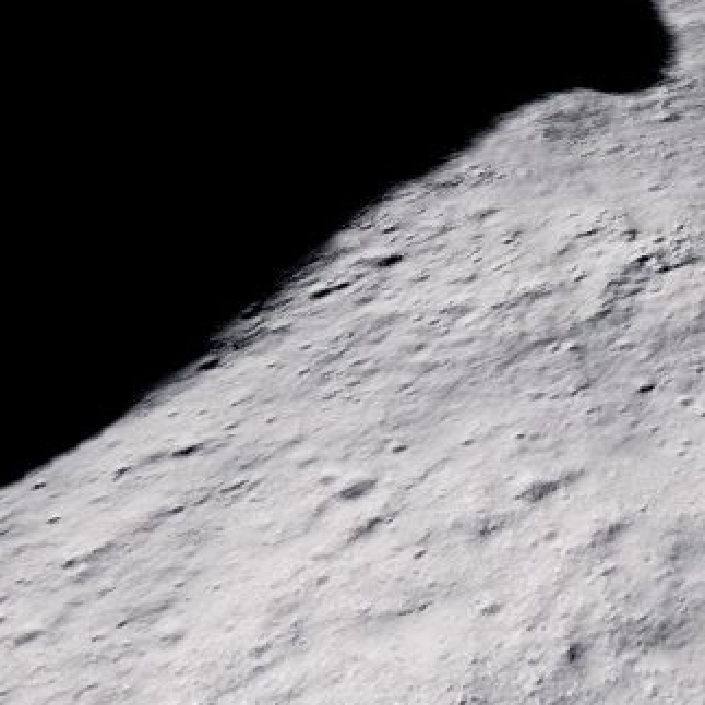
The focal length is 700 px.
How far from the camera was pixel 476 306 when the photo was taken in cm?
1781

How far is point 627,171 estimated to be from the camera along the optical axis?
75.3ft

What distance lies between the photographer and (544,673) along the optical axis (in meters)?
9.57

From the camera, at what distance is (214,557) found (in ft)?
41.3

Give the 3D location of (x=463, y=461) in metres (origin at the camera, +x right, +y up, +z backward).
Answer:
(2.20, -2.14, -13.43)

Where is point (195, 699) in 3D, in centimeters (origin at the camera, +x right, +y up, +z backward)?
(-228, -512, -1030)

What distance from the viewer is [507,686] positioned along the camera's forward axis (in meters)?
9.52

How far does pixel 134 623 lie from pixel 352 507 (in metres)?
4.15

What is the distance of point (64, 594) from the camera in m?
12.3

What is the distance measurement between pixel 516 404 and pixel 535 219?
8.58m

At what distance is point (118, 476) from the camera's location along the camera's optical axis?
1471cm

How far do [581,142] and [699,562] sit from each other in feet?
61.4

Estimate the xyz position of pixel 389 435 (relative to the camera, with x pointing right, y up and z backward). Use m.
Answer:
(0.81, -1.74, -14.46)

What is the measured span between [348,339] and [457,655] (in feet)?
29.8

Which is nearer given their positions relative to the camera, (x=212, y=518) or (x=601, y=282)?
(x=212, y=518)

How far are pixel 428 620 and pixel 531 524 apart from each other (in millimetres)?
2544

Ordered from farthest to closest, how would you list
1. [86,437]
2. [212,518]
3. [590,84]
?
[590,84] > [86,437] > [212,518]

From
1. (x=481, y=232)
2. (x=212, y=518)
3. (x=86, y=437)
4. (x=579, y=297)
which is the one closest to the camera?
(x=212, y=518)

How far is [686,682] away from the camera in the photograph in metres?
9.05

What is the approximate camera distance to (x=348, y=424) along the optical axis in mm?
14973

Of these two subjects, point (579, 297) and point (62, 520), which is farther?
point (579, 297)

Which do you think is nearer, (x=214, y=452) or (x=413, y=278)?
(x=214, y=452)

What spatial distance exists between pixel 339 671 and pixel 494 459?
502 cm
